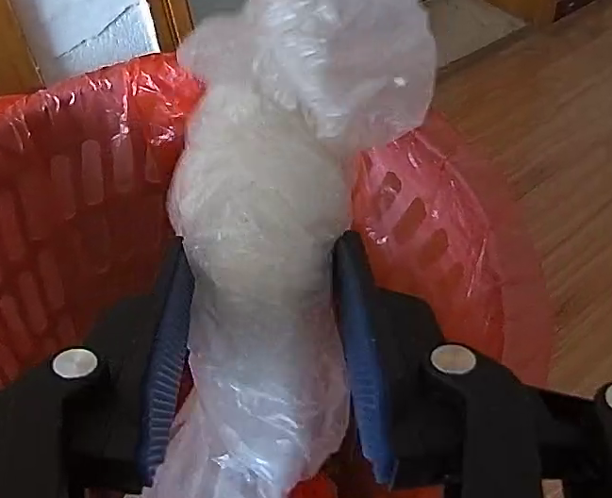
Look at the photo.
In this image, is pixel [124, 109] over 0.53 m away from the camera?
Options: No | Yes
No
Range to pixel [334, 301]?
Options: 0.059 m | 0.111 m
0.111 m
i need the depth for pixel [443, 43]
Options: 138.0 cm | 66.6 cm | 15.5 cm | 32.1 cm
138.0 cm
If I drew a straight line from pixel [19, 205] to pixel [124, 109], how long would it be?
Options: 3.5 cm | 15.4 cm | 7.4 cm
7.4 cm
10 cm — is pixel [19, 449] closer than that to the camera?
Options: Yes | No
Yes
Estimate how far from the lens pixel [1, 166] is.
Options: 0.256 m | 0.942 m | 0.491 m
0.256 m
